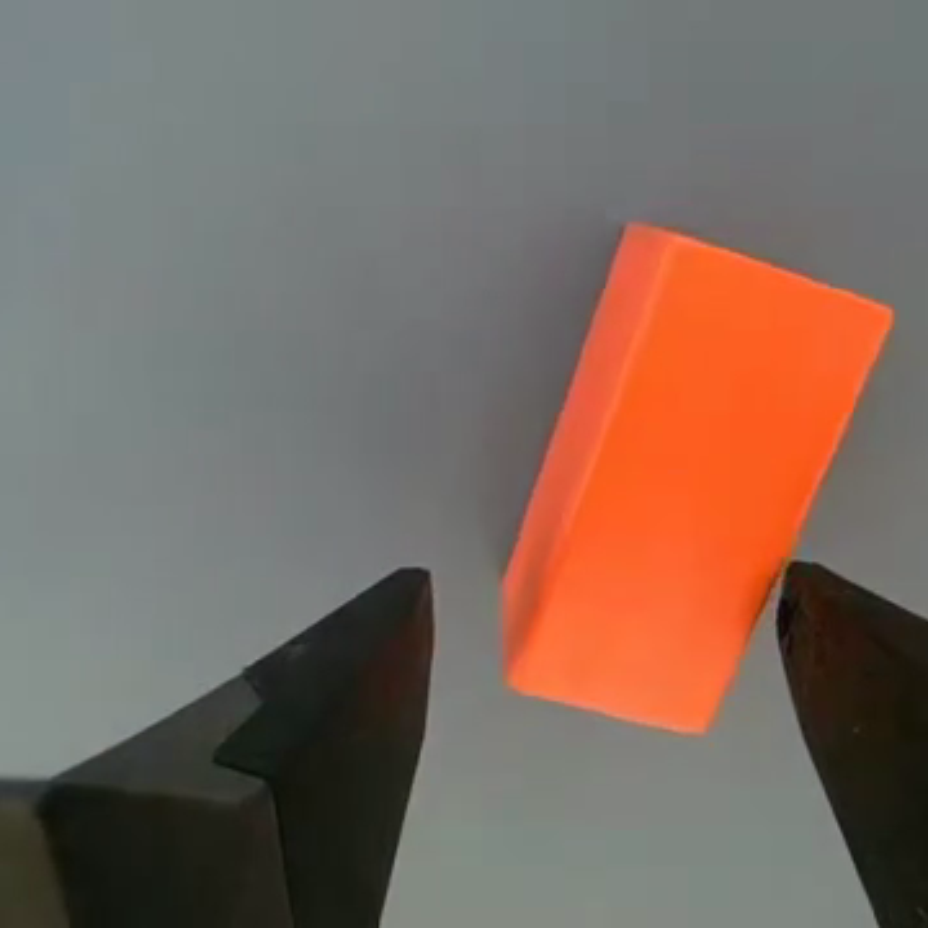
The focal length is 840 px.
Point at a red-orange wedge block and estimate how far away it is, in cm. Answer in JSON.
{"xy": [733, 349], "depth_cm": 9.9}
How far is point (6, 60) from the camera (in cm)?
11.6
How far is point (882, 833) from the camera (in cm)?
8.1
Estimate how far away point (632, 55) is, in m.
0.120
